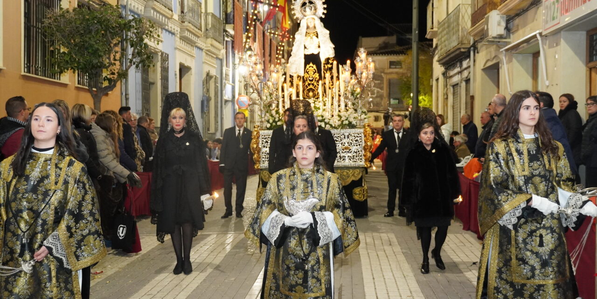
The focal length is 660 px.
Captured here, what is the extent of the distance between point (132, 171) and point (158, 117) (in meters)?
11.6

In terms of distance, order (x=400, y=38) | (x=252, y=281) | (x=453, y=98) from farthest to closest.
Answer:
(x=400, y=38)
(x=453, y=98)
(x=252, y=281)

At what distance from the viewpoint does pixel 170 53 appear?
2134 cm

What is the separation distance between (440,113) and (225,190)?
57.7 feet

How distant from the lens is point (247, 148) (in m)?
12.3

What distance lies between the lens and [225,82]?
30.5 m

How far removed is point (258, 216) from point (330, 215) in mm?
594

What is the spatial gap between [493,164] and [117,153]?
5196 millimetres

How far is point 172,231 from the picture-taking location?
720 centimetres

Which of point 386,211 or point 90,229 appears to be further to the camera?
point 386,211

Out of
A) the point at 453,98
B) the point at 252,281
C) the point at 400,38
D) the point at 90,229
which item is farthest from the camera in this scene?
the point at 400,38

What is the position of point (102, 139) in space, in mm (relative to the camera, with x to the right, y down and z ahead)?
(-2442, -119, 8164)

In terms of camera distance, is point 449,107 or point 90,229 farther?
point 449,107

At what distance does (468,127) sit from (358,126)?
11.6ft

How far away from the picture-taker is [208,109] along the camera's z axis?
1030 inches

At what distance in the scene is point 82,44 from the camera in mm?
11742

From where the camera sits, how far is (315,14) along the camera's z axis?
1407cm

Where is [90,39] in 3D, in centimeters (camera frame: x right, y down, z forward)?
(-370, -195, 1167)

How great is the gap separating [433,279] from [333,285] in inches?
101

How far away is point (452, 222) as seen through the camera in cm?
1134

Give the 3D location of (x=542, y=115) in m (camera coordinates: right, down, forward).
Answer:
(1.82, -0.25, 4.89)

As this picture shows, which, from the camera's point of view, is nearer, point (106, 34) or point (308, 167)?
point (308, 167)

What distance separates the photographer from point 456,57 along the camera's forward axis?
2309cm
